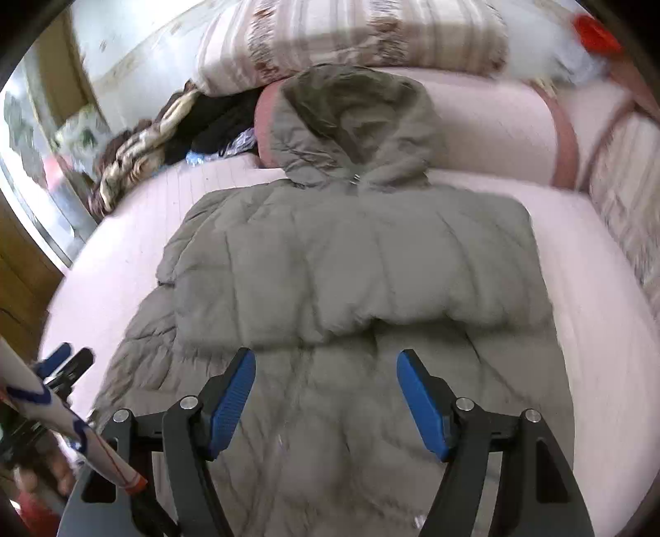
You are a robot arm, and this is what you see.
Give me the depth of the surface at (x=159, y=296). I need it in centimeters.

27.9 centimeters.

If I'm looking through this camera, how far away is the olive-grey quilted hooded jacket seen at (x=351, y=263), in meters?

0.220 meters.

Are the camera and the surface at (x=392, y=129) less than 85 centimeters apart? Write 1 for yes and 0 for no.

1

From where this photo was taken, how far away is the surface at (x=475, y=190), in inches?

15.3 inches.

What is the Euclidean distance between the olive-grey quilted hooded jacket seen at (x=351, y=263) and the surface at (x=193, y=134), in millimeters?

727 millimeters.

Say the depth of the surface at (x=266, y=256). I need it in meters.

0.240 meters.

